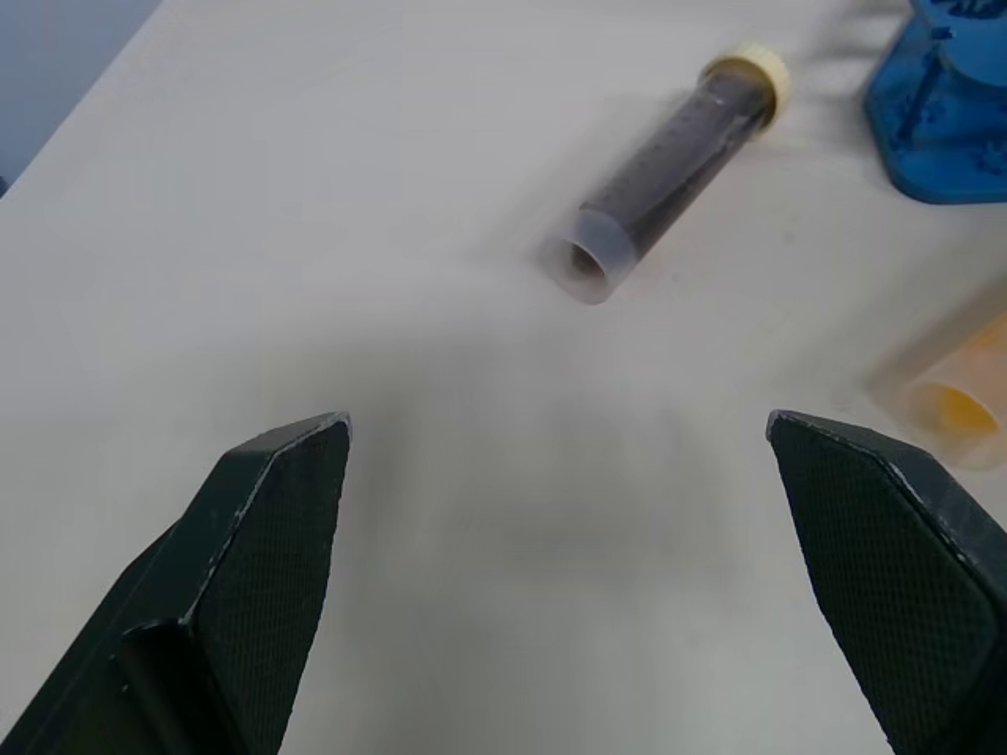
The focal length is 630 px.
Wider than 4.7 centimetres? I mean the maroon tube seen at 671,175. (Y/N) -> N
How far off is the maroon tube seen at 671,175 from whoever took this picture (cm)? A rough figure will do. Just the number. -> 19
